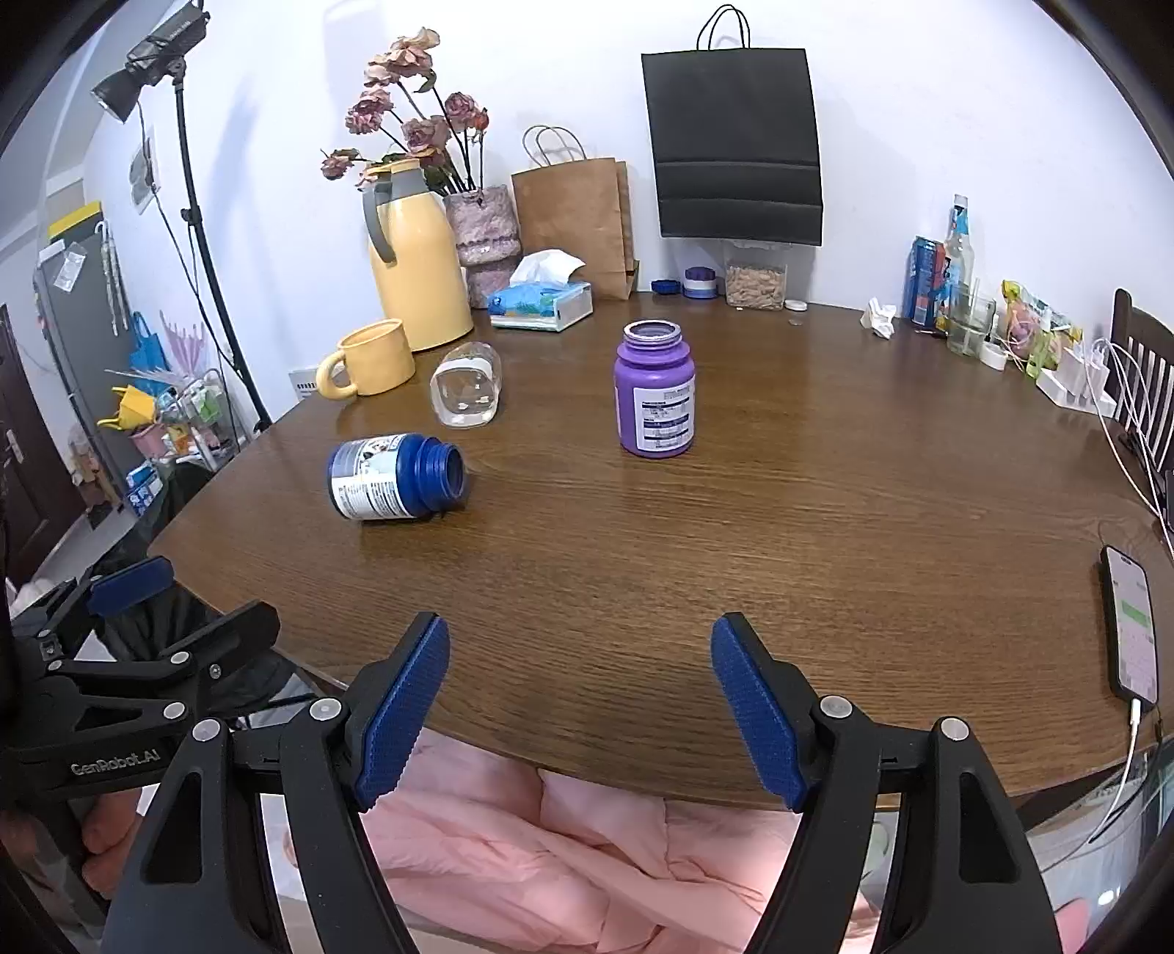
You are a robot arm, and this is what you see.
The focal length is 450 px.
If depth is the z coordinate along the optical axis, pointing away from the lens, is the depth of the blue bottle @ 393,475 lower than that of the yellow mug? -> Yes.
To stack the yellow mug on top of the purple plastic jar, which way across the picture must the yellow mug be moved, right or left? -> Right.
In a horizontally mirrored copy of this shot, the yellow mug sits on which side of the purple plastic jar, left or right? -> Right.
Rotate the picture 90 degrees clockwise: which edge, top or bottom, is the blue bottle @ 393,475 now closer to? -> Top.
